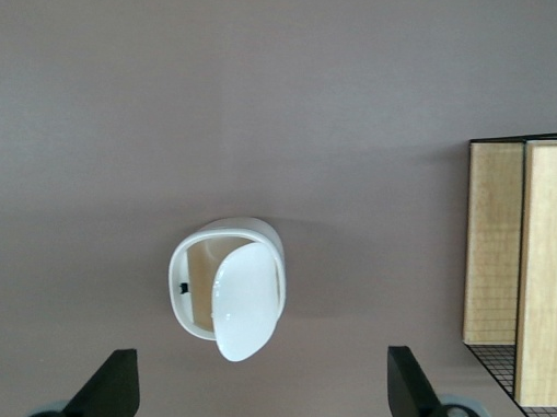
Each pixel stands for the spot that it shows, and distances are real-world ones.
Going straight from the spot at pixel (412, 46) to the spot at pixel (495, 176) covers 215 mm.
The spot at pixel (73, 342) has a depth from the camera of 654 mm.
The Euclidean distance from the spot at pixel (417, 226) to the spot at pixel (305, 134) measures 209 mm.
